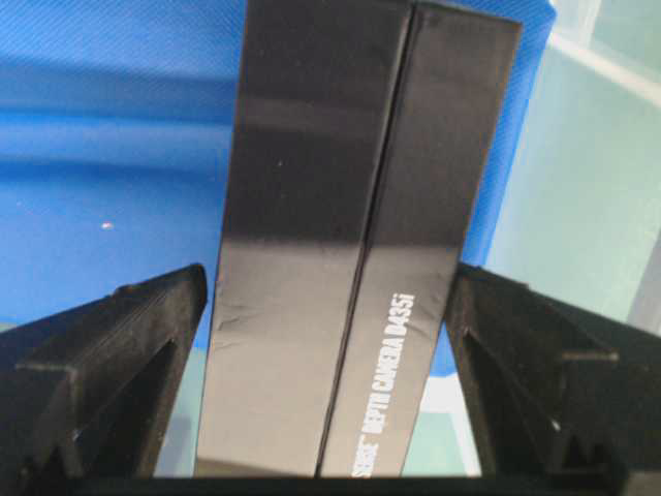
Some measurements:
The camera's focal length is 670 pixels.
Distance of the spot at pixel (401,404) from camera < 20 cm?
yep

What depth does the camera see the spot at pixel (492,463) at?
12.5 cm

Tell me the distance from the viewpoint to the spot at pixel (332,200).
14.0 cm

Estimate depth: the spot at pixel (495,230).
23.5 cm

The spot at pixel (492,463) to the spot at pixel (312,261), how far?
5.4 cm

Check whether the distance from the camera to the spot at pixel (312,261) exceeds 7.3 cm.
yep

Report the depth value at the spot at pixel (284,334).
15.3 cm

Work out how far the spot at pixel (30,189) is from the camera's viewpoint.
23.7 cm

